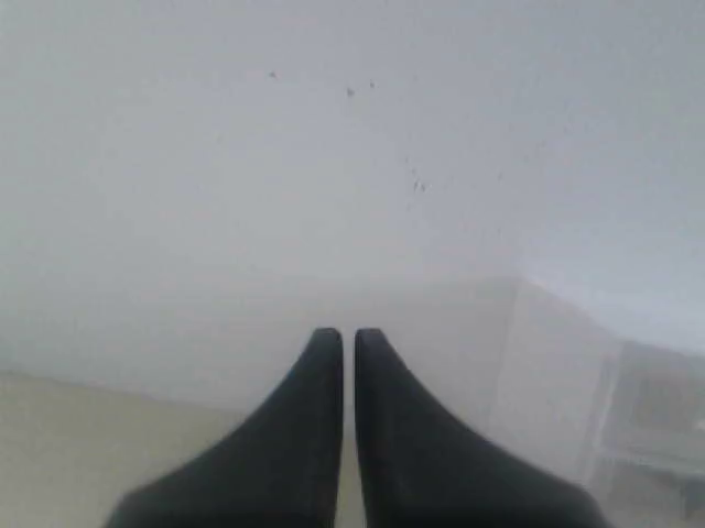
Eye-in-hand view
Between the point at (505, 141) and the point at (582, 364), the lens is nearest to the point at (582, 364).
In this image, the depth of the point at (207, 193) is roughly 656 millimetres.
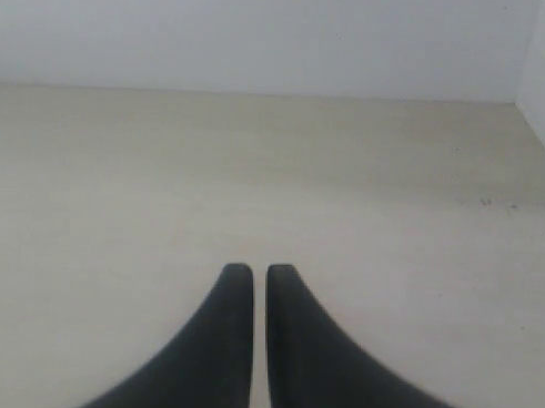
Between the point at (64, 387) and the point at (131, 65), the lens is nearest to the point at (64, 387).
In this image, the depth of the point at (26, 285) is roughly 385 millimetres.
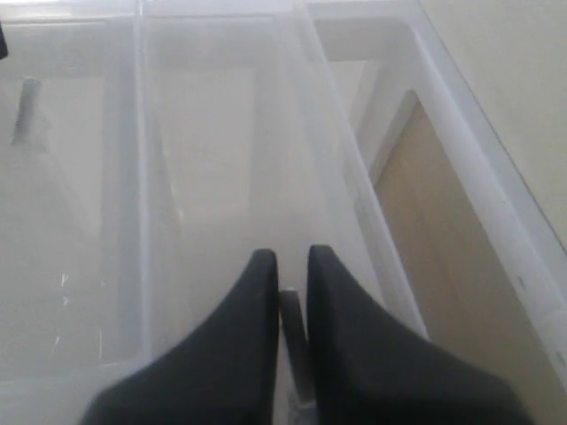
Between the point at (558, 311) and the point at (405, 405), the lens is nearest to the point at (405, 405).
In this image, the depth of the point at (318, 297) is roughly 91 millimetres.
